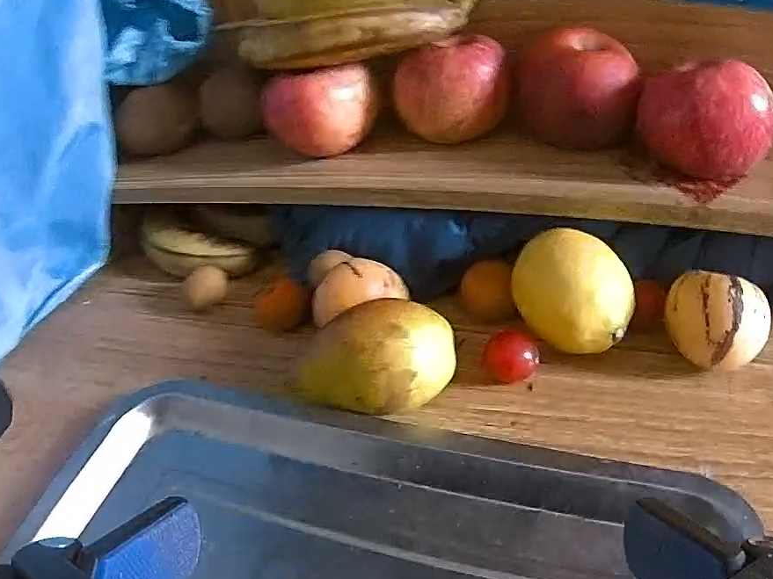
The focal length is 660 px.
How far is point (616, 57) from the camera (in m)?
0.300
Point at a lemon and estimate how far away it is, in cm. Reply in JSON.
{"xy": [572, 290], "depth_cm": 28.4}
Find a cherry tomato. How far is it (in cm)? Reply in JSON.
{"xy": [510, 356], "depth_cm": 29.6}
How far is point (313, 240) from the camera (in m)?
0.367
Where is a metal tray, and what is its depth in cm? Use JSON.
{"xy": [264, 435], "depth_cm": 29.0}
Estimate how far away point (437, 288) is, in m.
0.355
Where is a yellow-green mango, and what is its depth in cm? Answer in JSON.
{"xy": [378, 354], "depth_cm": 27.4}
